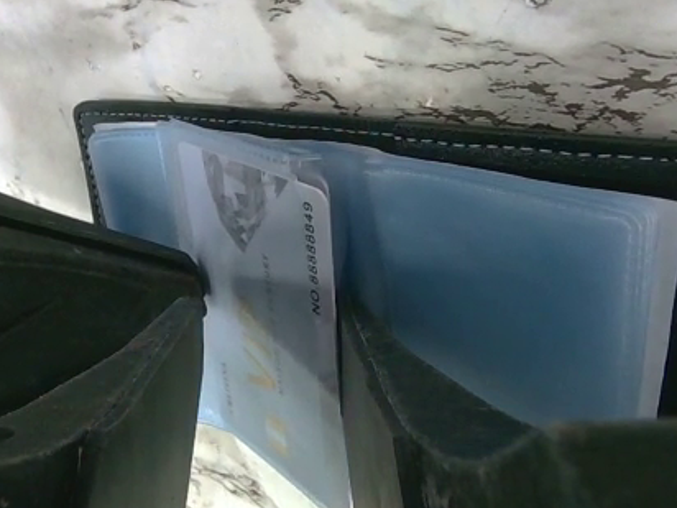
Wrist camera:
Q1. Depth to point (280,290), please. Measure in m. Round it.
A1. 0.15 m

Q2. I need to know which is nearer the camera, point (230,303) or point (638,408).
A2. point (638,408)

Q3. how far is point (658,56) from point (638,408) in real life
Measure in m. Round it.
A3. 0.06 m

Q4. Say which is more distant from the camera: point (419,122) or point (658,56).
A4. point (419,122)

Q5. Find the depth of point (55,166). Measure in m. Round it.
A5. 0.20 m

Q6. Report the depth value at point (646,268). Measure in m. Round it.
A6. 0.10 m

